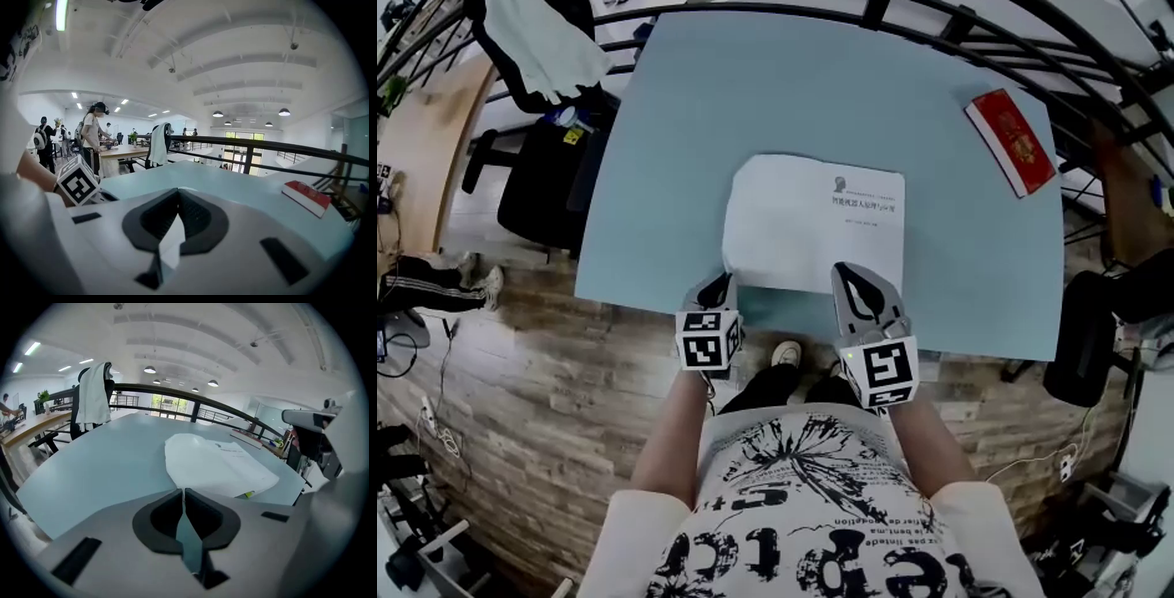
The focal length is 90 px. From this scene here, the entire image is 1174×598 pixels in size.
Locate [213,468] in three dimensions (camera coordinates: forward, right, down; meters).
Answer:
(0.214, 0.077, 0.054)

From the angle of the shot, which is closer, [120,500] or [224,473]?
[120,500]

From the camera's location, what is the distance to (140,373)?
12.907ft

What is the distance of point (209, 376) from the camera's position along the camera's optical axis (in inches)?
173.19

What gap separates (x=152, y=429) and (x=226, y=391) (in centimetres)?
559.0

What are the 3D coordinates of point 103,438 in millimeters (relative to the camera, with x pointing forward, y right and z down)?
(239, -281, -34)

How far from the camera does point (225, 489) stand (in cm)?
15.6

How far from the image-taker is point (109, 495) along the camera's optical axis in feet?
0.34

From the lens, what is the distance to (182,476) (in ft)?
0.55

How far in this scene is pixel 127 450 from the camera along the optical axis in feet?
0.71

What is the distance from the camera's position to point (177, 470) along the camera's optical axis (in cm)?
17.9

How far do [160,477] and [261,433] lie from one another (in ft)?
6.33

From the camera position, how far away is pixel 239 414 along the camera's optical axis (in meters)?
0.99

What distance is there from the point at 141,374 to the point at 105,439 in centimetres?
630.5

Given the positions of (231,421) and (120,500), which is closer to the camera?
(120,500)

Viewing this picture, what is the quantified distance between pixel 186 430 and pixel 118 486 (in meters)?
0.45

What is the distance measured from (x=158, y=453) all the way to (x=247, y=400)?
15.597ft

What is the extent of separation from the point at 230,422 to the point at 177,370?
4703 mm

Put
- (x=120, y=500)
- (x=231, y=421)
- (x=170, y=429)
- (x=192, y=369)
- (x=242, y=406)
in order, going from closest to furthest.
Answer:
(x=120, y=500) → (x=170, y=429) → (x=231, y=421) → (x=242, y=406) → (x=192, y=369)

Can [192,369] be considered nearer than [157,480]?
No

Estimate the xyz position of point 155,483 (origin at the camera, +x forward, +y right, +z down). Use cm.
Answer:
(15.2, -5.3, 6.8)

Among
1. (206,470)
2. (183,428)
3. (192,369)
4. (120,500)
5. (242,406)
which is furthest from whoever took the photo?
(192,369)

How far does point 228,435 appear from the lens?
2.141ft
